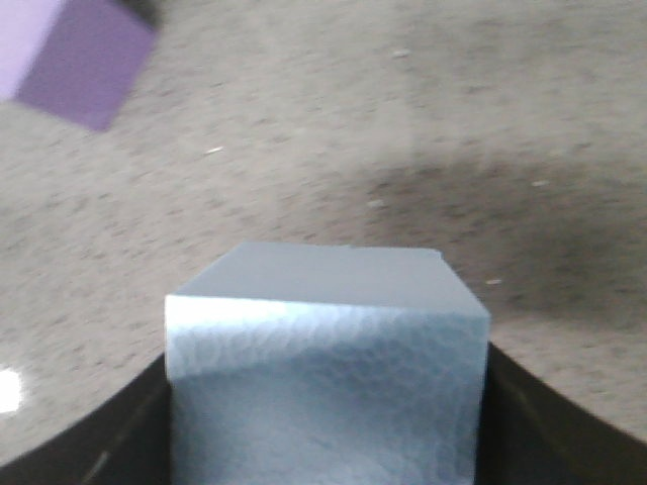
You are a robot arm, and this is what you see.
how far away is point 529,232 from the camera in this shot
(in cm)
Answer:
approx. 21.9 cm
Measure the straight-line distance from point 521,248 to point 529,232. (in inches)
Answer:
approx. 0.3 in
